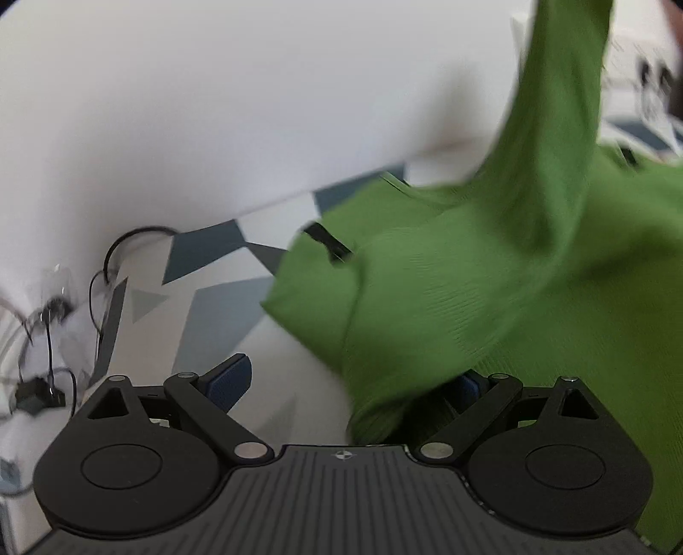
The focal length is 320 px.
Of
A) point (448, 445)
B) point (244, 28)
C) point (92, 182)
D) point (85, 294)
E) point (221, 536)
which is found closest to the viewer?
point (221, 536)

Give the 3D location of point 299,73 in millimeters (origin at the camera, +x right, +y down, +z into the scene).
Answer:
(-43, -210, 267)

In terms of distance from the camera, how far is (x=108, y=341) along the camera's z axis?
0.28 meters

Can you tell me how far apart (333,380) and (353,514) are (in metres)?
0.14

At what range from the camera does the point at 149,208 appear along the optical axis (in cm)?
33.1

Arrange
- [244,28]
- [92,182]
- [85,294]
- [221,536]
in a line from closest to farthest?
1. [221,536]
2. [244,28]
3. [92,182]
4. [85,294]

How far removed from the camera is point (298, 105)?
0.950ft

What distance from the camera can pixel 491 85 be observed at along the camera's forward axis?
0.29 metres

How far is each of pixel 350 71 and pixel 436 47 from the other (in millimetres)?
99

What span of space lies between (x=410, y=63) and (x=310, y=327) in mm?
280

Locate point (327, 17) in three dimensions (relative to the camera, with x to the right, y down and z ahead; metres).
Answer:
(-0.015, -0.259, 0.230)

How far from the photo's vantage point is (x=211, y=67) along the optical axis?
0.804ft

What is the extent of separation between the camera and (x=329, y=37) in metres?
0.24

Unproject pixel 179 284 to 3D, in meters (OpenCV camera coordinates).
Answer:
(-0.168, -0.002, 0.301)

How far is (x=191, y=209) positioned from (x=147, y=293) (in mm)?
111

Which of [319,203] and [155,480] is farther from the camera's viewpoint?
[319,203]

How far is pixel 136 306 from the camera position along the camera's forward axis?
298mm

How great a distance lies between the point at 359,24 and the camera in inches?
9.38

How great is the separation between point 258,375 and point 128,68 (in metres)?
0.33

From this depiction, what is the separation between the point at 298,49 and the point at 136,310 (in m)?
0.32

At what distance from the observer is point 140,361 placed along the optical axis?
0.804 feet

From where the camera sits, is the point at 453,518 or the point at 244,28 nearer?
the point at 453,518

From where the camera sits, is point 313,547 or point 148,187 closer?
point 313,547
